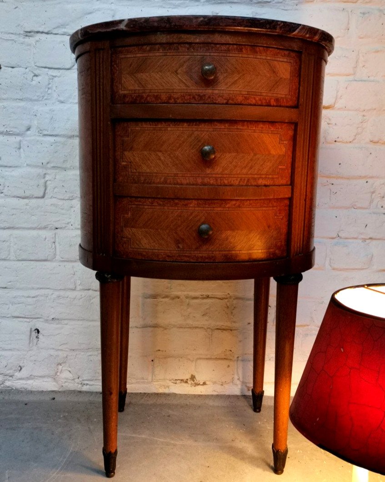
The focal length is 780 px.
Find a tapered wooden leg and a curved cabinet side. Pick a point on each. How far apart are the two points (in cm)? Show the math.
Tapered wooden leg: at (109, 364), depth ≈ 132.0 cm
Curved cabinet side: at (85, 153), depth ≈ 126.6 cm
Difference in the image plane ≈ 35.3 cm
Depth difference = 132.0 - 126.6 = 5.4 cm
Straight-line distance = sqrt(difference in the image plane^2 + depth difference^2) = sqrt(35.3^2 + 5.4^2) = 35.7 cm
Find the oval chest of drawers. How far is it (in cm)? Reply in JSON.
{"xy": [198, 171], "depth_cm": 120.3}
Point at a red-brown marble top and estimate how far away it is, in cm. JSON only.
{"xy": [201, 25], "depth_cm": 115.8}
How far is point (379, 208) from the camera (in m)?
1.61
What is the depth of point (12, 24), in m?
1.56
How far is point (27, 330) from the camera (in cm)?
167.3
